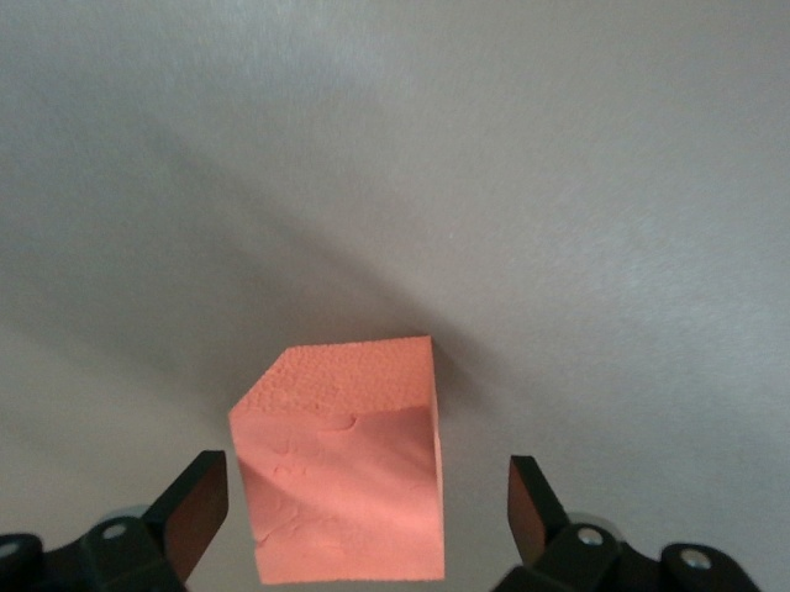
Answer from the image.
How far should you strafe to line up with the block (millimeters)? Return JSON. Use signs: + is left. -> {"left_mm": 7}
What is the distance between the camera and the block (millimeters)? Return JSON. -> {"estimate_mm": 134}
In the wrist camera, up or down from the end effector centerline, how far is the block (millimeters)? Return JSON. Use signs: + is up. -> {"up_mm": 29}
